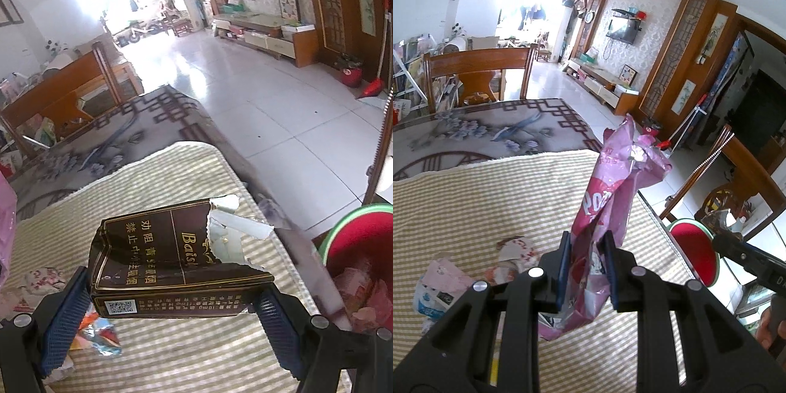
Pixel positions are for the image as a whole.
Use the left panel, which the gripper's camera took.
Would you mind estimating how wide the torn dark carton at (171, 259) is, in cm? 4.9 centimeters.
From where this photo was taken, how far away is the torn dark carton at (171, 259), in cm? 10.5 centimeters.
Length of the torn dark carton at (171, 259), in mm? 69 millimeters.
